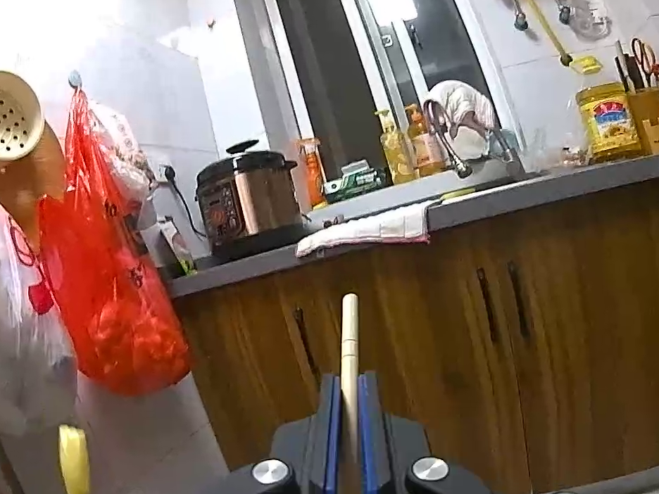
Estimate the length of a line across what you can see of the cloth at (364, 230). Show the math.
True size ≈ 27.0 cm
Opposite edges: (298, 242), (426, 220)
Size in pixels = √((426 - 298)² + (242 - 220)²) = 130 px
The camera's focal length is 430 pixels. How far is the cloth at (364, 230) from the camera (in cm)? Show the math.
Distance from the camera = focal length · true size / size in pixels = 430 · 27.0 / 130 = 89.3 cm
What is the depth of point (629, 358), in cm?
75.2
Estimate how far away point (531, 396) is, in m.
0.84
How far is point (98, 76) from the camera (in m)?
0.95
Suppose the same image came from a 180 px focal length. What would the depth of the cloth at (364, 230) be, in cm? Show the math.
Distance from the camera = focal length · true size / size in pixels = 180 · 27.0 / 130 = 37.4 cm
